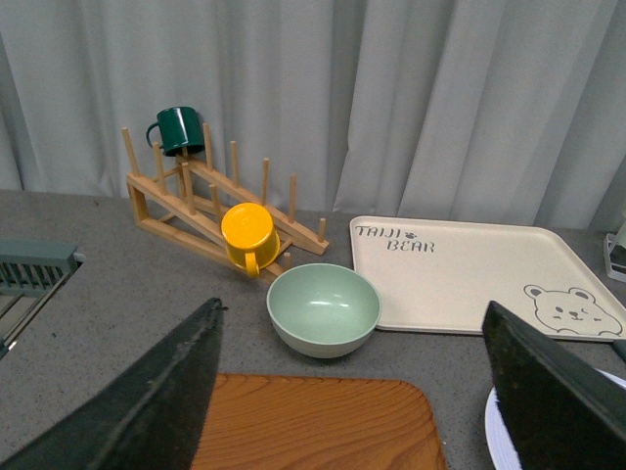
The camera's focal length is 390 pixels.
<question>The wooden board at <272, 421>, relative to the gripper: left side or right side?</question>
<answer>left</answer>
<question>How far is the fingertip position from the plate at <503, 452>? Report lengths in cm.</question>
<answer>34 cm</answer>
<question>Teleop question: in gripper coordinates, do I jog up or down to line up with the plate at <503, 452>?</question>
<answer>down</answer>
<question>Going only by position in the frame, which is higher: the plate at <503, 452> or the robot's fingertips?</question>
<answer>the robot's fingertips</answer>
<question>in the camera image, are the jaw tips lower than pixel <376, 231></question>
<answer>yes</answer>
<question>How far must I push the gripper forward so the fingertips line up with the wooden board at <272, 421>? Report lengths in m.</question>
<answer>0.16 m</answer>
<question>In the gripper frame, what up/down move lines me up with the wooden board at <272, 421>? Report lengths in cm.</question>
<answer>down: 27 cm</answer>
